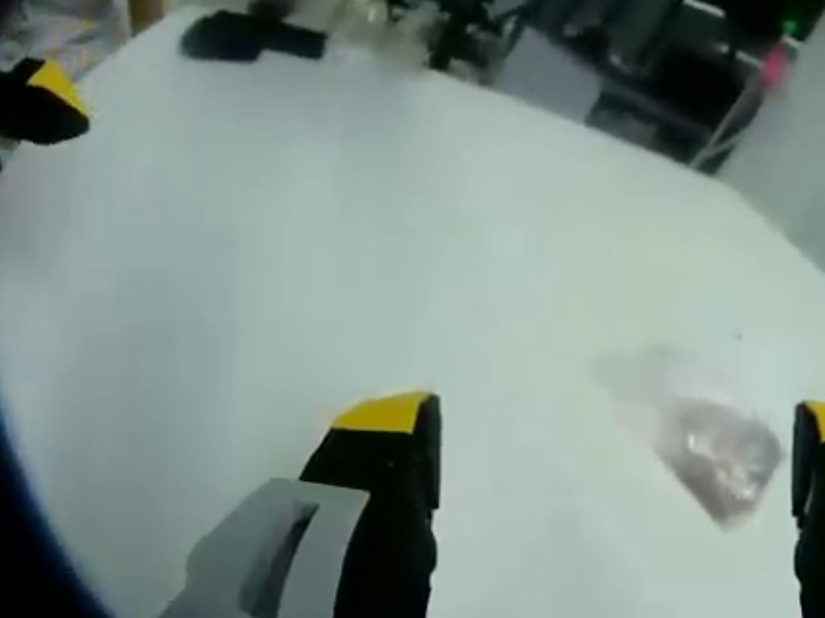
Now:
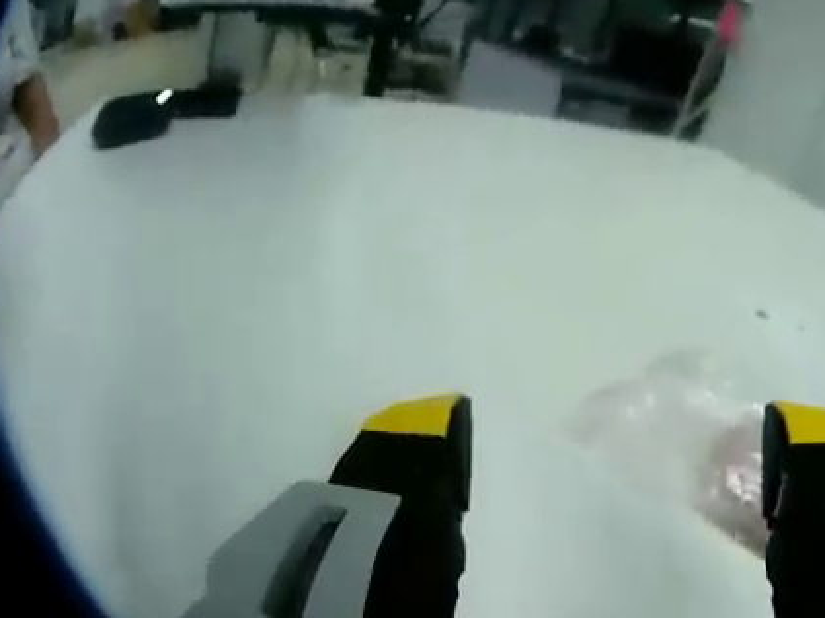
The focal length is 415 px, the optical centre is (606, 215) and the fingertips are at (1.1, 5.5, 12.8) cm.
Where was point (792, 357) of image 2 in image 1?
[760, 381]
